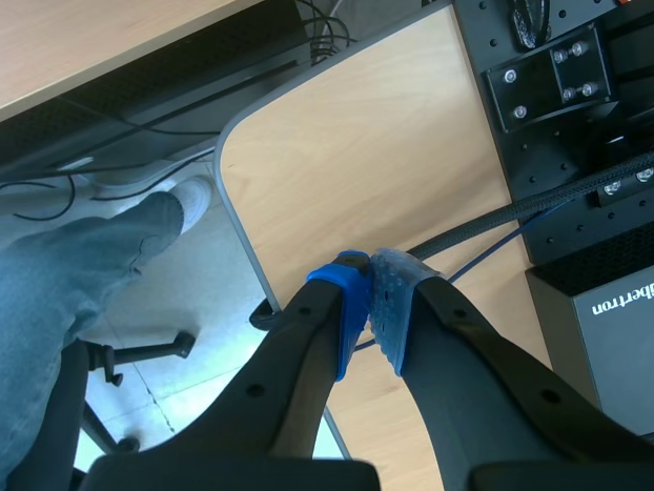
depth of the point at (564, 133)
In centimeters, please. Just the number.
36.0
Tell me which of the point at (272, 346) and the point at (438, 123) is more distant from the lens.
point at (438, 123)
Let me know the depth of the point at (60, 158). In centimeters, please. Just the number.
59.3
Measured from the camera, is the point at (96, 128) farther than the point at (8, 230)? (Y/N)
N
